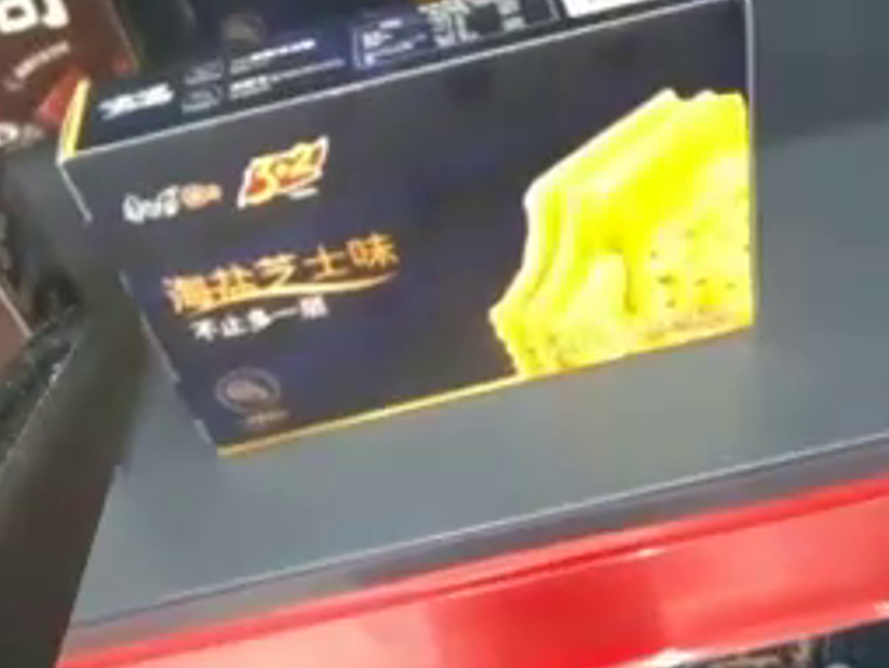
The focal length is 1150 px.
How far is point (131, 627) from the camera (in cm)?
30.3
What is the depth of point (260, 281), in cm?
29.6
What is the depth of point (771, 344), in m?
0.33
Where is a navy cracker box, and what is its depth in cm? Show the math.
Location: (414, 204)
Edges: (120, 273), (747, 128)
Span in pixels = √((747 − 120)² + (273 − 128)²) = 644 px
True span ≈ 16.2 cm
Distance from the camera = focal length × true span ÷ span in pixels = 1150 × 16.2 ÷ 644 = 28.9 cm
